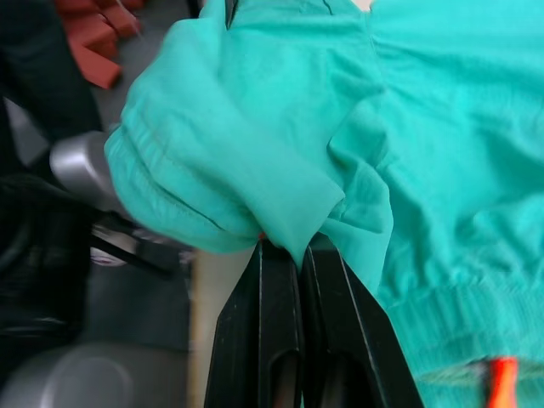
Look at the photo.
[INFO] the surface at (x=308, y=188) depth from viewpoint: 9 centimeters
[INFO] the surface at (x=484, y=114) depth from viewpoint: 21 centimeters
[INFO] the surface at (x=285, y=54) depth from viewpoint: 20 centimeters
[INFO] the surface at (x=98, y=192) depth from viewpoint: 38 centimeters
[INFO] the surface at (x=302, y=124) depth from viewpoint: 18 centimeters
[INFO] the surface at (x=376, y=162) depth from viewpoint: 17 centimeters
